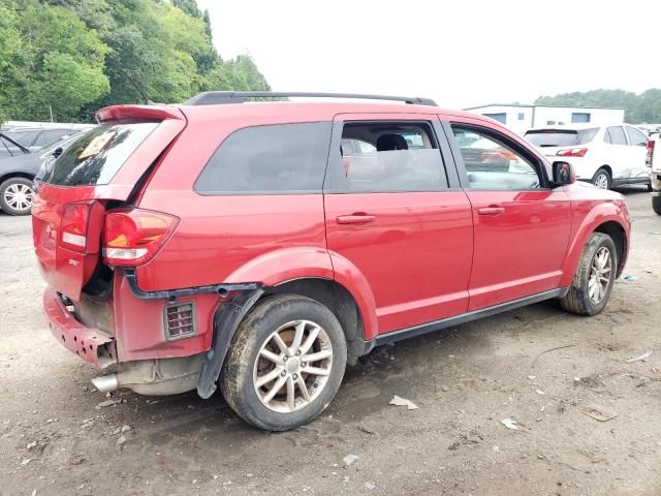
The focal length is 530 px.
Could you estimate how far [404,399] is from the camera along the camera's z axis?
3355mm

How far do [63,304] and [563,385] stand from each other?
3198 millimetres

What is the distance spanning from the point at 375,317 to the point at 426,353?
3.22 ft

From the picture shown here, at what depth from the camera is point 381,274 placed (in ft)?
10.6

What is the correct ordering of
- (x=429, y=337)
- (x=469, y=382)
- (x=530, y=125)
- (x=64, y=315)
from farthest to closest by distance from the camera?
(x=530, y=125) → (x=429, y=337) → (x=469, y=382) → (x=64, y=315)

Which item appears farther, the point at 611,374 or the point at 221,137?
the point at 611,374

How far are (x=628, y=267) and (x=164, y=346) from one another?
5.92 meters

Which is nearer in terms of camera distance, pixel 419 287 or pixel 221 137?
pixel 221 137

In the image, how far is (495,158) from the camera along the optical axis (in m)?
4.10

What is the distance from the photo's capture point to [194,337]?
8.78ft

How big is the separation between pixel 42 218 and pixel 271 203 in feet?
4.25

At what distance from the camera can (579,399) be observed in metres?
3.36

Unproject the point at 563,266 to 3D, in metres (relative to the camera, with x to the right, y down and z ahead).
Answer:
(1.92, 0.15, 4.39)

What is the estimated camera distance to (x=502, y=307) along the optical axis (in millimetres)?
4008

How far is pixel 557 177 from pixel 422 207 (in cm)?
150

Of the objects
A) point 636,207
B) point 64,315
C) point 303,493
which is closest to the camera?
point 303,493

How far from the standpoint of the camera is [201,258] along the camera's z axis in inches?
102

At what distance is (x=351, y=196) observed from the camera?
123 inches

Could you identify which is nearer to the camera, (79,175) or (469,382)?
(79,175)

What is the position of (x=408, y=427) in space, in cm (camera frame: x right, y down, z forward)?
(44, 102, 304)

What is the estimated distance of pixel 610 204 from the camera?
471cm

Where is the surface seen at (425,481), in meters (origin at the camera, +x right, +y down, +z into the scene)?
(0.46, 1.12, 2.57)

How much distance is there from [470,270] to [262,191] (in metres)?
1.63
